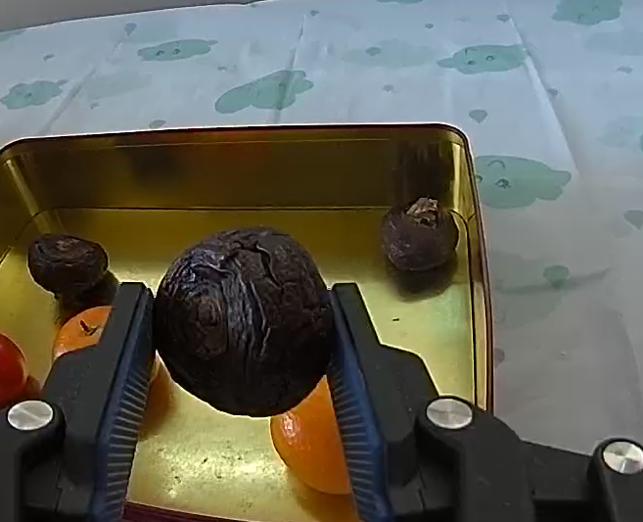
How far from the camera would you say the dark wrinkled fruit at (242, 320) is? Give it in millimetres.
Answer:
106 mm, roughly.
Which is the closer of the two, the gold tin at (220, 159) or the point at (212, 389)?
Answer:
Looks like the point at (212, 389).
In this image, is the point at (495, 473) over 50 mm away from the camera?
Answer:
Yes.
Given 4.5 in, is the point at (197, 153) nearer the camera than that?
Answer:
No.
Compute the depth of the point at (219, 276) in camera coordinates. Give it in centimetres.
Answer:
That's 10.9 cm.
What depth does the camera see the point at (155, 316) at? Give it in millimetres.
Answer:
I'd estimate 115 mm.
